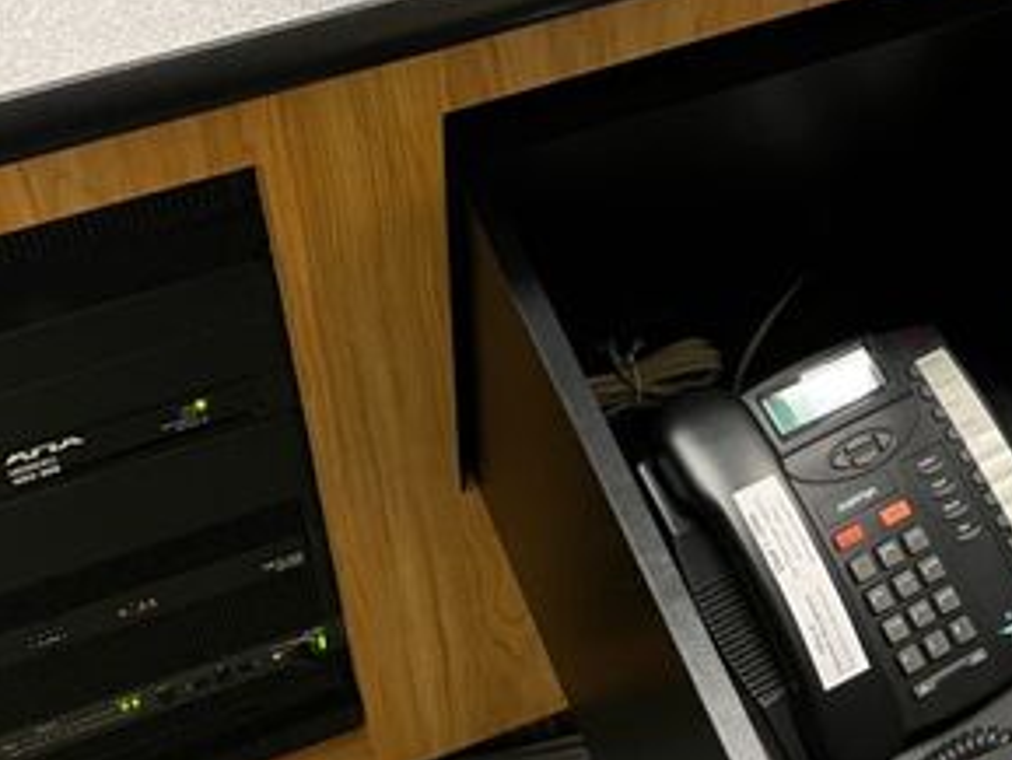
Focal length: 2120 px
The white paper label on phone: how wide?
Approx. 2.6 cm
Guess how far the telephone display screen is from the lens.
Approx. 109.0 cm
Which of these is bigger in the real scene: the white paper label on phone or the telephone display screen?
The white paper label on phone
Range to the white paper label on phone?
Approx. 101.7 cm
